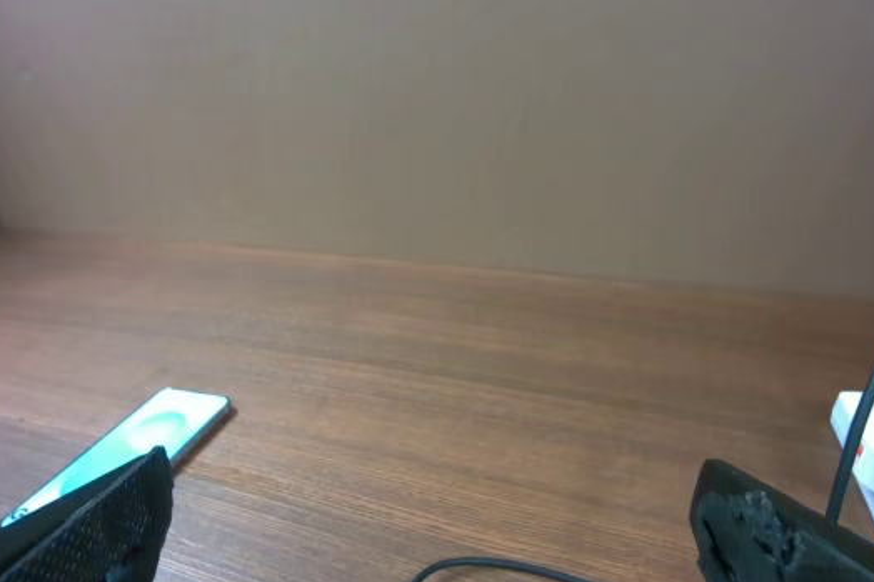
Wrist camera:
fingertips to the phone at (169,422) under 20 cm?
no

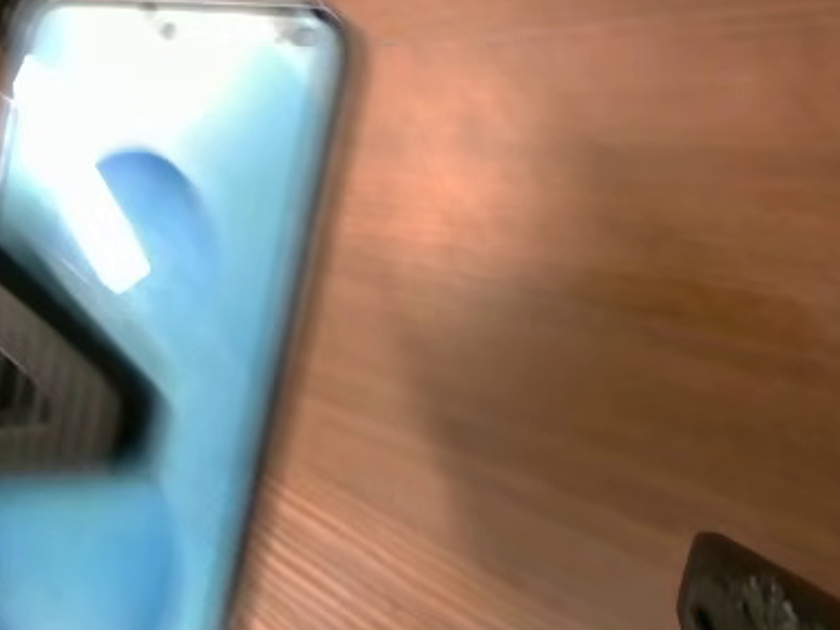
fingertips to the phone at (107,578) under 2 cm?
no

